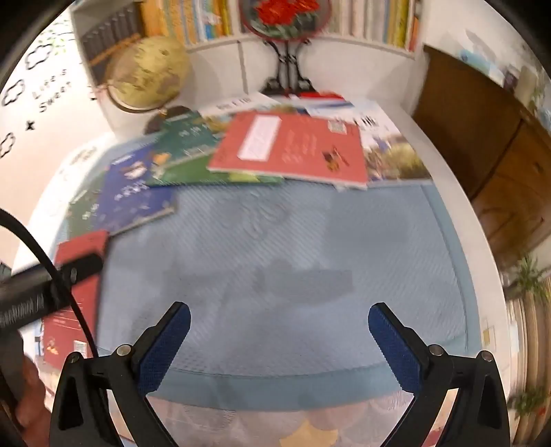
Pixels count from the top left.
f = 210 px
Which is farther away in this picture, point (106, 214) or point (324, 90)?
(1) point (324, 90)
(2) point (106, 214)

1

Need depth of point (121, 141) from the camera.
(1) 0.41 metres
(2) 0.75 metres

1

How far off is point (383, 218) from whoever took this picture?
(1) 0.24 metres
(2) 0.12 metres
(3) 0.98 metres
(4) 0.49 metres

1

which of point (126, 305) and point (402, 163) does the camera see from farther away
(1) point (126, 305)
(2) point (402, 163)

2

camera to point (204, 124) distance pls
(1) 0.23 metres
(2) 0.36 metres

2

